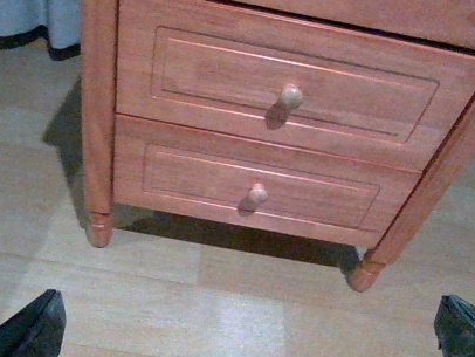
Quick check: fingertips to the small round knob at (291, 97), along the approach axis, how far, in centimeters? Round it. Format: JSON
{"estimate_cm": 40}
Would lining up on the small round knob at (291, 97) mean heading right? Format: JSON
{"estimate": true}
